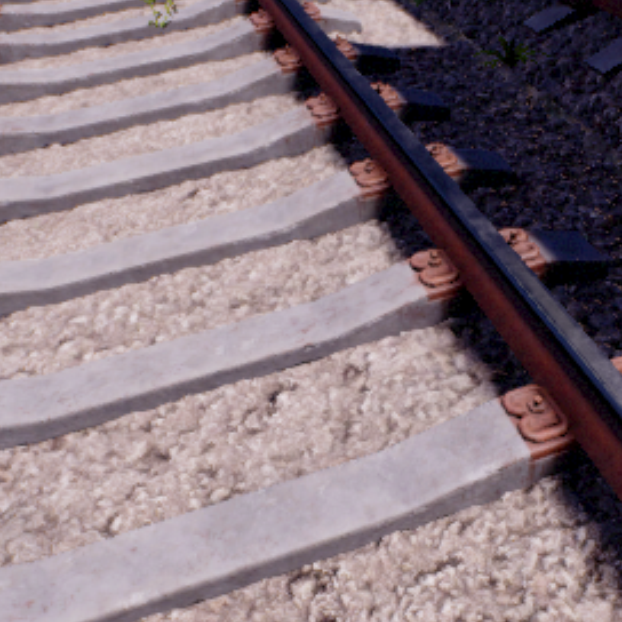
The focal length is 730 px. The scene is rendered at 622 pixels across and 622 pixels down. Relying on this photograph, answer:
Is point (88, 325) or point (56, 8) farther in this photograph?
point (56, 8)

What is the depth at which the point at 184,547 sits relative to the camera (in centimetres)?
189

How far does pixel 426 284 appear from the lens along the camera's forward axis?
8.11ft

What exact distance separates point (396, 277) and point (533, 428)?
858 millimetres

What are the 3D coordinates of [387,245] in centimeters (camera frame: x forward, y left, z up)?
(297, -32, 25)

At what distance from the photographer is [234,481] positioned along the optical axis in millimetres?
2153

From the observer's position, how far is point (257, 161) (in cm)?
370

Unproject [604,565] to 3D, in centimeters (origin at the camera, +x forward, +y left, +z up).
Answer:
(170, -73, -63)

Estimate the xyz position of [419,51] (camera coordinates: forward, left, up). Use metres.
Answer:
(4.76, -0.72, 1.64)

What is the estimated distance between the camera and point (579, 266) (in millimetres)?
2546

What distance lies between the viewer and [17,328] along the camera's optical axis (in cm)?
291

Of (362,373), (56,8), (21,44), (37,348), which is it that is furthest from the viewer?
(56,8)

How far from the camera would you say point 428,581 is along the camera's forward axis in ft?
5.78

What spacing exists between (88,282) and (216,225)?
56cm

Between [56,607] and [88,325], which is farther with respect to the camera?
[88,325]

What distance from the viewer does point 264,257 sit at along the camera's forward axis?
305cm

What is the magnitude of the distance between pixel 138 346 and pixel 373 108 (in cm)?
145

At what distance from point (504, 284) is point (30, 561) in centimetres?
159

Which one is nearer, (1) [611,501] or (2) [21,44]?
(1) [611,501]

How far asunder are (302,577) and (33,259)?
1887 millimetres

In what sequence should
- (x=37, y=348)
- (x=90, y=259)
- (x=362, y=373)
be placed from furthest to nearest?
(x=90, y=259)
(x=37, y=348)
(x=362, y=373)

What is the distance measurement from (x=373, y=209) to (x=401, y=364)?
933 mm

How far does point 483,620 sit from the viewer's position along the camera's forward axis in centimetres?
167
